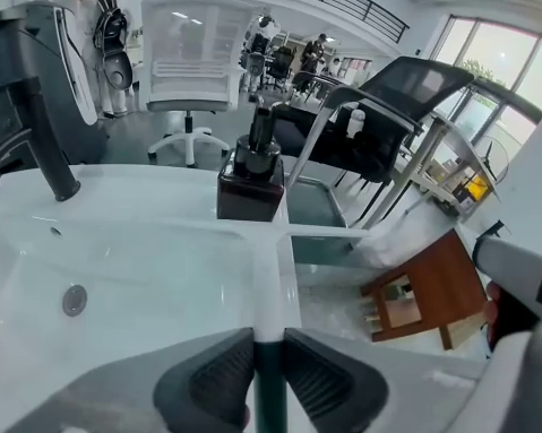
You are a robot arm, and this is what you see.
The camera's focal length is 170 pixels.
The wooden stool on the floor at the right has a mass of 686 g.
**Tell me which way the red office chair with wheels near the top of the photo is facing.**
The wheeled office chair near the top is white and grey rather than red, and its back is turned to the camera.

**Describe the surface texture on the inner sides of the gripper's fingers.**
The black gripper fingers have a ribbed texture of parallel ridges.

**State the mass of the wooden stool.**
The wooden stool has a mass of 686 g.

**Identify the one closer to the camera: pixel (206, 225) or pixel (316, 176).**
Pixel (206, 225)

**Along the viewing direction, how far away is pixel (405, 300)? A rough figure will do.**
899 millimetres

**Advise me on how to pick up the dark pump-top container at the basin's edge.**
Grip the body, not the pump.

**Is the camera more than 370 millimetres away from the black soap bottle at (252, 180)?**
No

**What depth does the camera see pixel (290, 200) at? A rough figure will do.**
1012 millimetres

